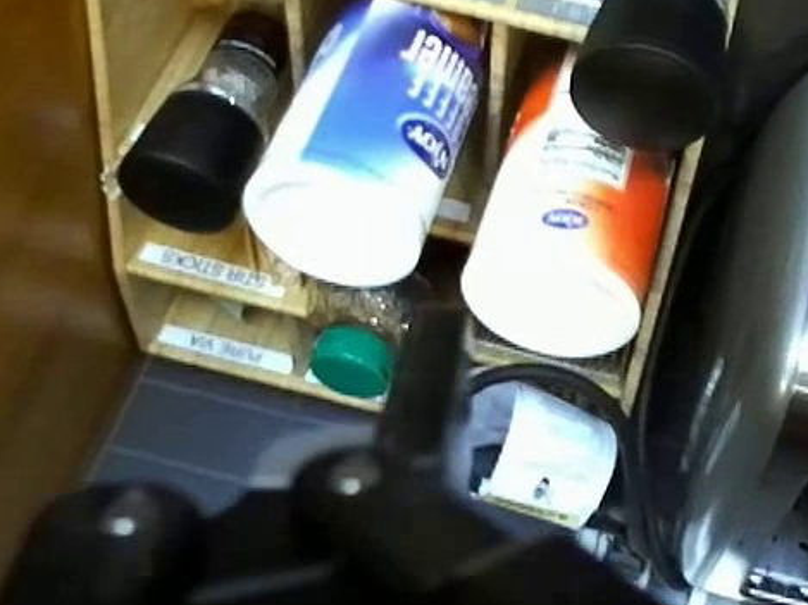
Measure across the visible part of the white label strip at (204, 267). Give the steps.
Physical size ≈ 8.2 cm
Edges: (143, 250), (285, 291)
Size in pixels = sqrt((285 - 143)^2 + (291 - 250)^2) = 148 px
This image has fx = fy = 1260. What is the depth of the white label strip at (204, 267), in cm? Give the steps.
Distance = focal length * physical size / size in pixels = 1260 * 8.2 / 148 = 69.8 cm
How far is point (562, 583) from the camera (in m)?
0.093
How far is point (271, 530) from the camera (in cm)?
11.5
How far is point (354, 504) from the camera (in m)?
0.111
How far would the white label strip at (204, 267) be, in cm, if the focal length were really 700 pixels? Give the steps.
Distance = focal length * physical size / size in pixels = 700 * 8.2 / 148 = 38.8 cm
